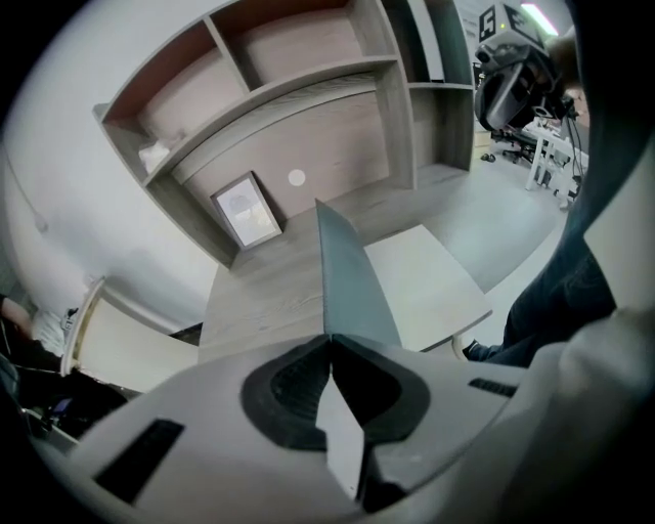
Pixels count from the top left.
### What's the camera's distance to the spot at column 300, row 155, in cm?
38.2 centimetres

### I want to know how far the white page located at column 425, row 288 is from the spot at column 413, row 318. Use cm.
5.6 centimetres

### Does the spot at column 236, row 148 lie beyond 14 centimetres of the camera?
yes

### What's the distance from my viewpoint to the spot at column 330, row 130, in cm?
35.0 centimetres

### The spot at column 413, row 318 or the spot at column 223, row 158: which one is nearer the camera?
the spot at column 413, row 318

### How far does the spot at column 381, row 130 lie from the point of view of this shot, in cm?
37.1 centimetres

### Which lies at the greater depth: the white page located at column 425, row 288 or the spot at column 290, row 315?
the spot at column 290, row 315

